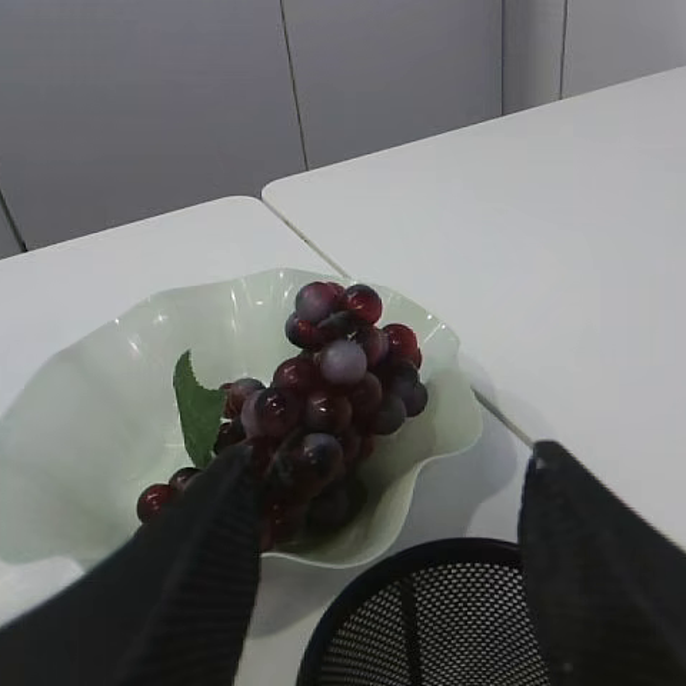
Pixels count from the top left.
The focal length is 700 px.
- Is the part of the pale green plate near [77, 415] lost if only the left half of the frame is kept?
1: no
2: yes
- 1
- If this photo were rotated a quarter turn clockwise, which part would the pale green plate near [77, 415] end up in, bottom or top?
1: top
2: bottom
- 1
